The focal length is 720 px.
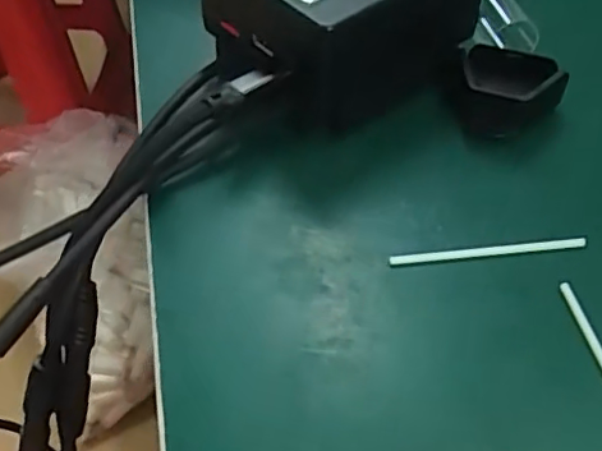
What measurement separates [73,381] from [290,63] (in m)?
0.137

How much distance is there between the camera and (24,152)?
3.235ft

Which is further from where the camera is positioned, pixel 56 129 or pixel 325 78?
pixel 56 129

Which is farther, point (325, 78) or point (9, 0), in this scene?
point (9, 0)

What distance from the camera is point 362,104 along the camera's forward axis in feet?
0.840

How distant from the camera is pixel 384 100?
0.846 ft

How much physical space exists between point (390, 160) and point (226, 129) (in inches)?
2.36

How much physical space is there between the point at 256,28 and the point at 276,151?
0.043 m

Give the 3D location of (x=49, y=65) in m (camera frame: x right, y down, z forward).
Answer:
(-0.353, -0.224, 0.997)

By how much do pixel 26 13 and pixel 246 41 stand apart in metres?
0.802

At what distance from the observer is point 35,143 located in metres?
0.969

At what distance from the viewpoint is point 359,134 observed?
0.853ft

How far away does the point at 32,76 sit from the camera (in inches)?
39.38

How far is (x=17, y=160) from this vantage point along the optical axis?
0.995 metres

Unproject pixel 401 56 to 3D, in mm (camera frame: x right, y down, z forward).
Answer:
(35, -58, 249)

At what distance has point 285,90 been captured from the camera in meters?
0.248

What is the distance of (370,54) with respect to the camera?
241mm

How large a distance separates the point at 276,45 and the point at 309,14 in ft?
0.073

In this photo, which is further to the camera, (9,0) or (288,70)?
(9,0)

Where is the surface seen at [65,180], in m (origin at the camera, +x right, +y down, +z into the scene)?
(-0.329, -0.063, 0.996)

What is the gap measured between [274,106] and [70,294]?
95mm
